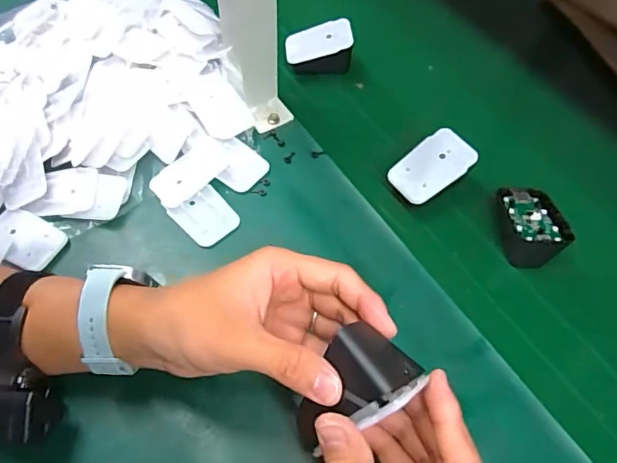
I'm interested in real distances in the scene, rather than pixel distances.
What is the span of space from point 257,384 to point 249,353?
0.116 metres

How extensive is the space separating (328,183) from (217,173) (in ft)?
0.327

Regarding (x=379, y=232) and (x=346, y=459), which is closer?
(x=346, y=459)

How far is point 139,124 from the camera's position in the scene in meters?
0.456

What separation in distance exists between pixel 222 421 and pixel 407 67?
0.413 metres

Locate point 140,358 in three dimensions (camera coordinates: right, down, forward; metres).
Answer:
(-0.106, 0.080, 0.302)

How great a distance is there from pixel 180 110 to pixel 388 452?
349mm

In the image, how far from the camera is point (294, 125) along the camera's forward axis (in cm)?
48.4

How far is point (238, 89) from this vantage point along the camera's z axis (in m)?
0.474

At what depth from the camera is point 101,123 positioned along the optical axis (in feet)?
1.479

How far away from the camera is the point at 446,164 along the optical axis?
42.9cm

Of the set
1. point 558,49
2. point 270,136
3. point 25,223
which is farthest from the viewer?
point 558,49

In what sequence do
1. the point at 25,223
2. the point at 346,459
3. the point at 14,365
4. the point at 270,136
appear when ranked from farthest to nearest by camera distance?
the point at 270,136, the point at 25,223, the point at 14,365, the point at 346,459

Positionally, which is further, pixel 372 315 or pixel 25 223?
pixel 25 223

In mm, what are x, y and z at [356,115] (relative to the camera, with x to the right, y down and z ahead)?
(48, -121, 521)

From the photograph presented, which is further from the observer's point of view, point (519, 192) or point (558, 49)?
point (558, 49)

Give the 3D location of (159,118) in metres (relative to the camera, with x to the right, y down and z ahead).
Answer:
(-0.144, -0.107, 0.462)

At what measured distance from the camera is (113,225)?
0.422 meters

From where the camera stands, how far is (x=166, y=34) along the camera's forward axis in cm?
50.9

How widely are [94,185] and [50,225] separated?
0.051 m

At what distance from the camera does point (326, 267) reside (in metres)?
0.286

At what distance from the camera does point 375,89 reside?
53.8 cm

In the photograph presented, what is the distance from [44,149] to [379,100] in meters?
0.333
